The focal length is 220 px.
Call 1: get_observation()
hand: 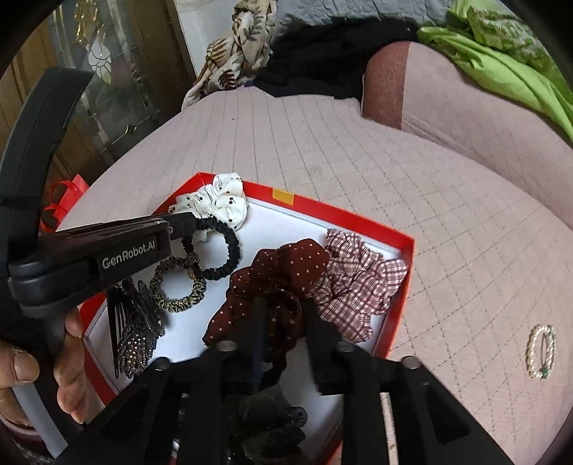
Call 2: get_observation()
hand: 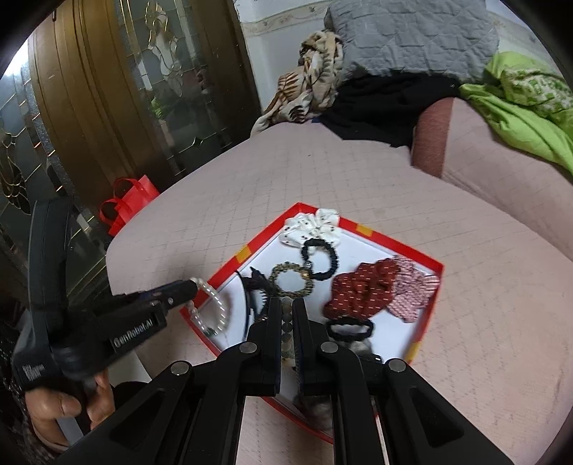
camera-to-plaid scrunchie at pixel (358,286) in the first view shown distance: 5.9 inches
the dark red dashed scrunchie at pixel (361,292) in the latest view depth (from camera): 9.3 inches
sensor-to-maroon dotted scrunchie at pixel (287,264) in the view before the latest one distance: 4.9 inches
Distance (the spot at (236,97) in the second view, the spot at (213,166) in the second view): 23.5 inches
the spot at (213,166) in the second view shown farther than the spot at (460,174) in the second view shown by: 9.2 inches
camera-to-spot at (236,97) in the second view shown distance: 36.3 inches
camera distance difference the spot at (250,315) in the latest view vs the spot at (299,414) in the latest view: 2.8 inches
